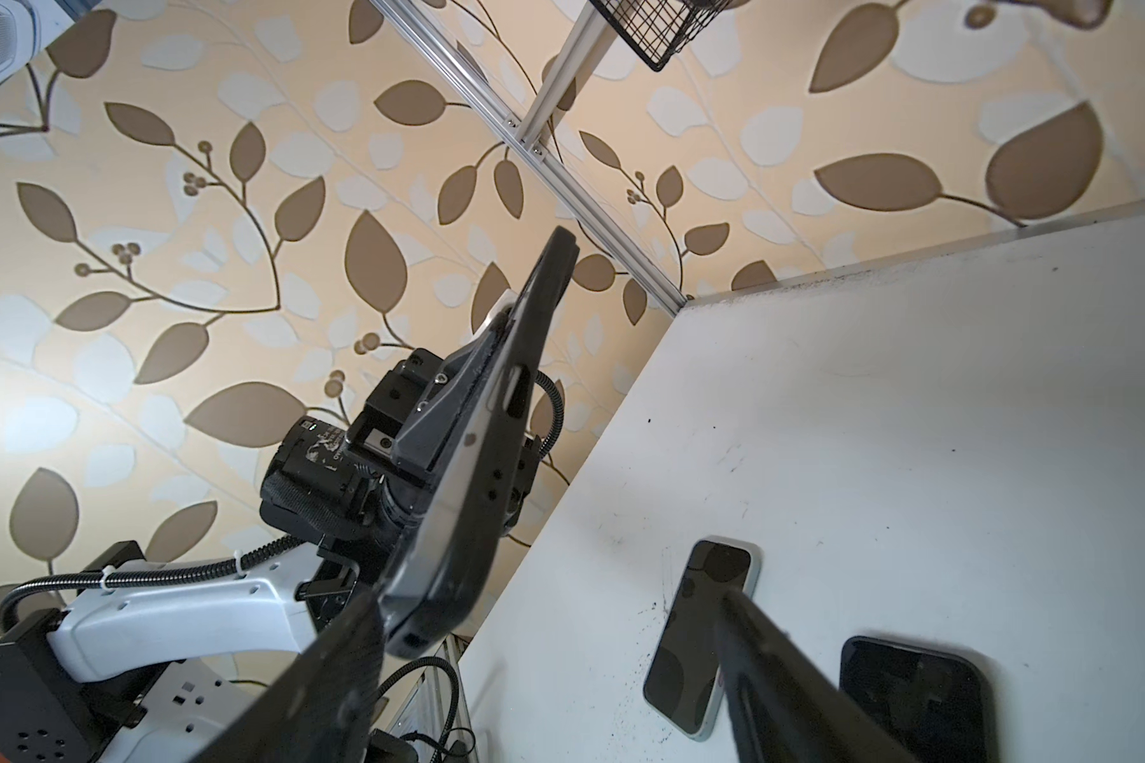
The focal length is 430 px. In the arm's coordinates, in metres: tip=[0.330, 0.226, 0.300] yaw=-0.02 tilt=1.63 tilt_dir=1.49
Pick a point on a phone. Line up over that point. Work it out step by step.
Phone: pixel (722, 563)
Going straight down, the gripper lands at: (545, 615)
Error right in the image ≈ -0.047 m (measured in the arm's xy plane; from this camera angle, the point appears right of the landing spot)
Error up in the image ≈ 0.243 m
Image right, in the arm's axes = (cos(yaw), sin(yaw)) = (cos(-0.02), sin(-0.02)) = (1.000, -0.020)
Image up, in the arm's axes = (-sin(yaw), cos(yaw)) = (0.020, 1.000)
Move = error right * image right + error up * image up = -0.047 * (1.000, -0.020) + 0.243 * (0.020, 1.000) = (-0.042, 0.244) m
New position = tip + move = (0.330, 0.226) + (-0.042, 0.244) = (0.288, 0.470) m
Distance to move = sqrt((-0.042)^2 + 0.244^2) = 0.248 m
Lined up before the move (within 0.02 m)? 0.248 >= 0.02, so no
